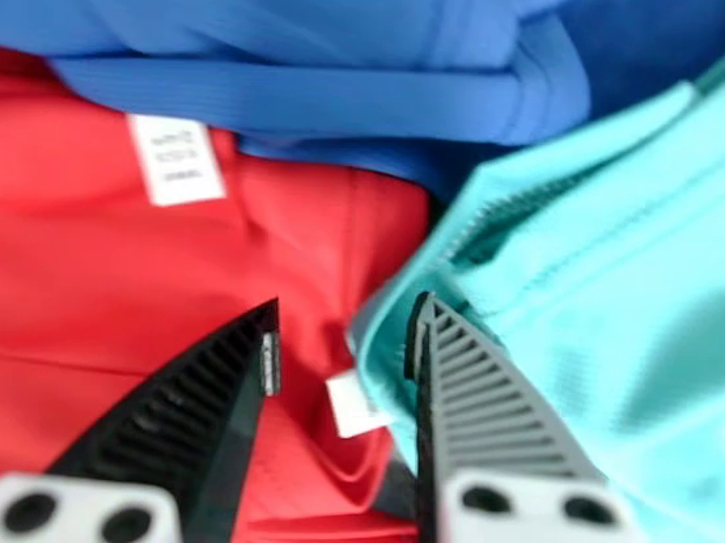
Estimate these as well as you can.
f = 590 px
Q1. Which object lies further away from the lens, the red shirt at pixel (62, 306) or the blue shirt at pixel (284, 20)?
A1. red shirt

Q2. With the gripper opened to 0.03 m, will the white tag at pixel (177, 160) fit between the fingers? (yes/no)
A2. Yes.

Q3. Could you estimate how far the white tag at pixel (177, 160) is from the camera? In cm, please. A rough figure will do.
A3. 11

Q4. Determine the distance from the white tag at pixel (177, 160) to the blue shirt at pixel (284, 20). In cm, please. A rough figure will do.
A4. 3

